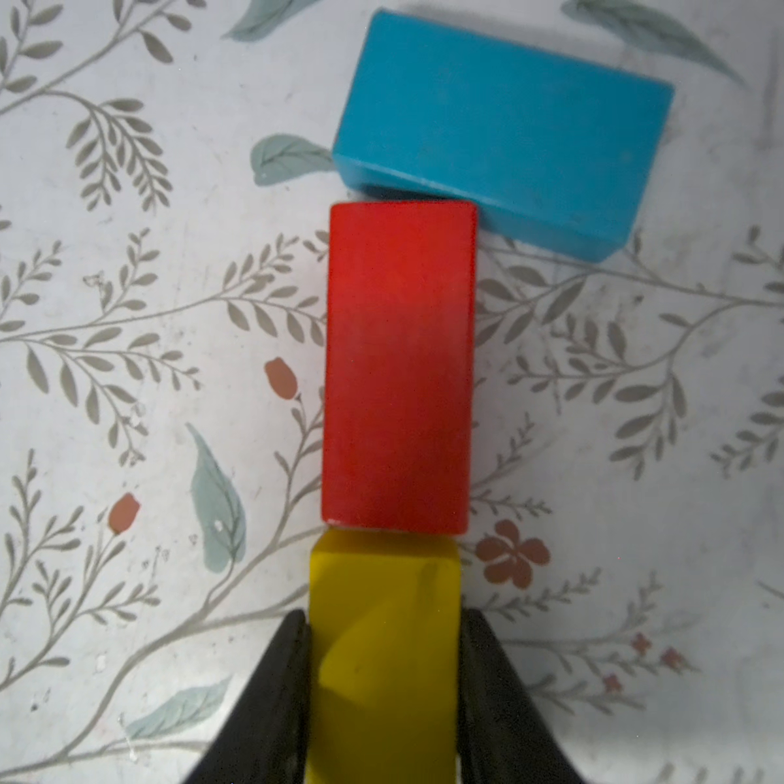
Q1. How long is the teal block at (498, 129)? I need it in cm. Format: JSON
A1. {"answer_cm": 6.0}

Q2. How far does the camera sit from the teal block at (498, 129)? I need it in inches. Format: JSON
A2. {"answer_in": 3.3}

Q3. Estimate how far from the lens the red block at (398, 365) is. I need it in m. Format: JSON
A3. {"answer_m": 0.087}

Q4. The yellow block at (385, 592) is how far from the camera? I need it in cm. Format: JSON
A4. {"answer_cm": 8.2}

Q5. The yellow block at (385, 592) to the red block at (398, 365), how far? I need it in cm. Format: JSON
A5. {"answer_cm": 4.0}

